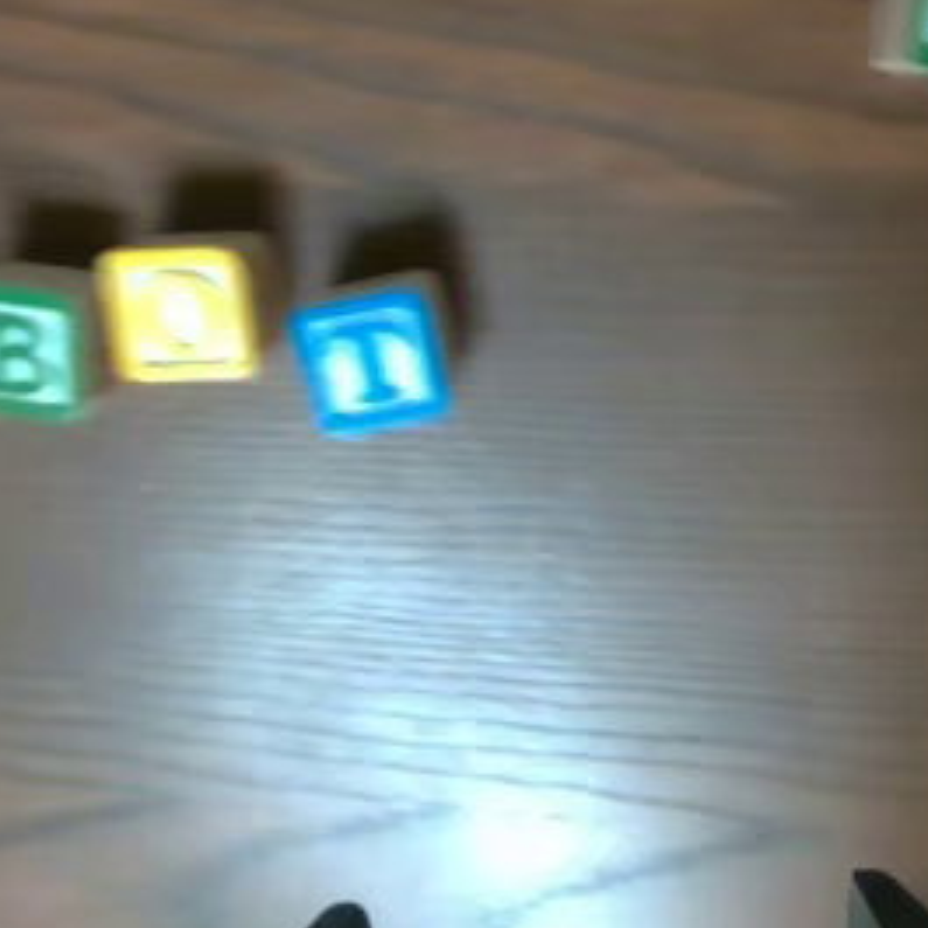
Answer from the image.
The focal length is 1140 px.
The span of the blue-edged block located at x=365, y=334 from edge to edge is 33 millimeters.
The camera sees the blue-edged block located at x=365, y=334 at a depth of 259 millimeters.
